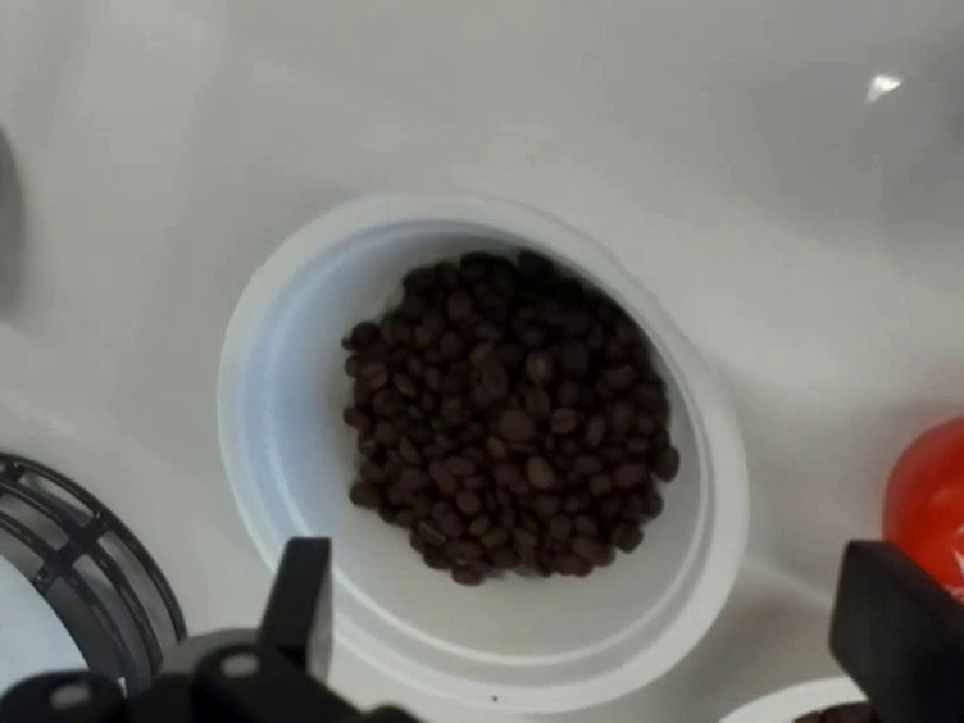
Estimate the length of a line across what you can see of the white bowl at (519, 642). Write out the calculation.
Real size ≈ 15.1 cm
Opposite edges: (287, 239), (673, 663)
Apparent size = √((673 - 287)² + (663 - 239)²) = 573 px
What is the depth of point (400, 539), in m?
0.318
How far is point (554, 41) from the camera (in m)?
0.249
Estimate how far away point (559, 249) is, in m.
0.215
